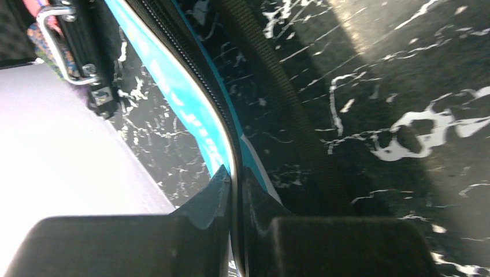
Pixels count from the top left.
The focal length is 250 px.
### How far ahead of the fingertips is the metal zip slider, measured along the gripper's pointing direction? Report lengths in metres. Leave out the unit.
0.193

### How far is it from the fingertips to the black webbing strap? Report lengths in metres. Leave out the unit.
0.096

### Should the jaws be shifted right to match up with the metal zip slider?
Nope.

